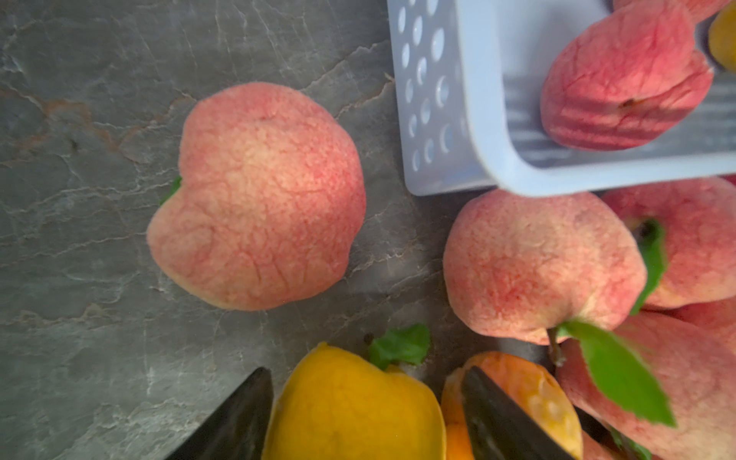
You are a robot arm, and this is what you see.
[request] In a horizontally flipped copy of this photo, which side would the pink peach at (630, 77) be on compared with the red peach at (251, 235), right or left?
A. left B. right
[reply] A
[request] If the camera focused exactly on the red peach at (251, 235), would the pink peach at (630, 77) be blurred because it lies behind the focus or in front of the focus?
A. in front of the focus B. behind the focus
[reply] B
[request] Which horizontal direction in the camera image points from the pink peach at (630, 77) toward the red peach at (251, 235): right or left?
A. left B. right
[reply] A
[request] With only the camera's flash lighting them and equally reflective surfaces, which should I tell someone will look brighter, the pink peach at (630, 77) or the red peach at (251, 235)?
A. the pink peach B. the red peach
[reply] B
